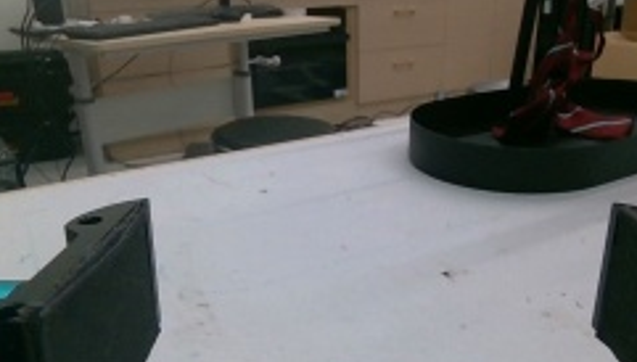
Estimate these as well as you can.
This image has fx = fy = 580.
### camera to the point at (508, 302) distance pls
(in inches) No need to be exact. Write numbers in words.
Ten inches

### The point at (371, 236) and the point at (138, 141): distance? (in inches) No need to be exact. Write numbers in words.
Sixty-eight inches

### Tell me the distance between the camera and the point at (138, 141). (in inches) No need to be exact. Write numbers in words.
Seventy-six inches

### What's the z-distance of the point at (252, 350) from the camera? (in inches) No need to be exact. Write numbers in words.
Nine inches

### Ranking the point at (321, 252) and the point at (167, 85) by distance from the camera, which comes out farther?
The point at (167, 85)

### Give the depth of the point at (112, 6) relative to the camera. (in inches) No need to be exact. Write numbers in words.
Eighty-four inches

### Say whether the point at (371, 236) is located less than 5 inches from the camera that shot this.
No

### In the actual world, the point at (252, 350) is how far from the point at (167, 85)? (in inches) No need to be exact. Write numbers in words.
Seventy-three inches

